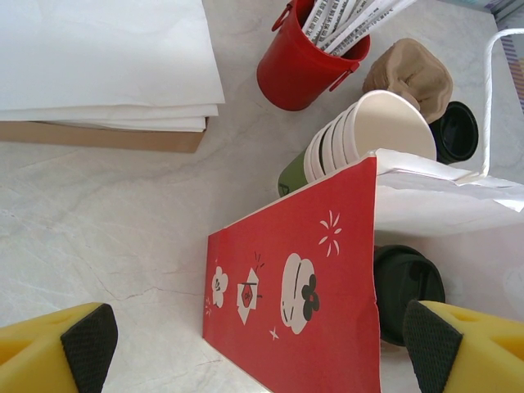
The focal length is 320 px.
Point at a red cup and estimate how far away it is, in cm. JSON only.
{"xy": [295, 71], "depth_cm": 36.8}
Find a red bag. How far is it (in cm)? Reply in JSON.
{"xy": [291, 313], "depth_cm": 16.9}
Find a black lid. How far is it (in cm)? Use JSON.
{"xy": [406, 277], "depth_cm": 28.2}
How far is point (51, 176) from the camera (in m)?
0.32
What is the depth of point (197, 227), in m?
0.36
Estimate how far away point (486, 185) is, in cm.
15.4
